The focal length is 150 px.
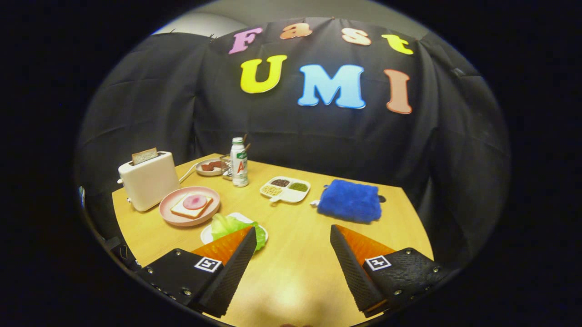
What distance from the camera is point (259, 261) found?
0.21 meters

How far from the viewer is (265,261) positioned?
0.21m

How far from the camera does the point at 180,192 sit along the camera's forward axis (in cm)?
36.3

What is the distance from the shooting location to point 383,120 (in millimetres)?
519

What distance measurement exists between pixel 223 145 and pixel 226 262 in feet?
2.95

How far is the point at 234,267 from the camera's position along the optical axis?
65mm

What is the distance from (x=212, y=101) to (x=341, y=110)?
2.574ft

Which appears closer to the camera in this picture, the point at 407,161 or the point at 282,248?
the point at 282,248

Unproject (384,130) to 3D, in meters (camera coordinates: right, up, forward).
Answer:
(0.381, 0.191, 0.538)

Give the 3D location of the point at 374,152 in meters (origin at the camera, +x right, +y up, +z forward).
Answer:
(0.348, 0.083, 0.586)

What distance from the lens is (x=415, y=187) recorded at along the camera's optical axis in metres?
0.56

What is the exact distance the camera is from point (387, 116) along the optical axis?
19.90 inches

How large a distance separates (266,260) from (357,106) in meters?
0.67

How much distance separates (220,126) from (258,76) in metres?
0.41

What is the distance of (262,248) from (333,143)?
1.790ft

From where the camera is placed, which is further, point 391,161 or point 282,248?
point 391,161

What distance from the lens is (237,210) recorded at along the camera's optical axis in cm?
37.6

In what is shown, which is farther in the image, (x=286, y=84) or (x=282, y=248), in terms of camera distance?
(x=286, y=84)

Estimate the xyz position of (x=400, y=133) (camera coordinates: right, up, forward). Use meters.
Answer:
(0.458, 0.181, 0.516)

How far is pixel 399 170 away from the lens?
1.874 feet

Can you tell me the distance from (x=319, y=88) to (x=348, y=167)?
43.5 centimetres
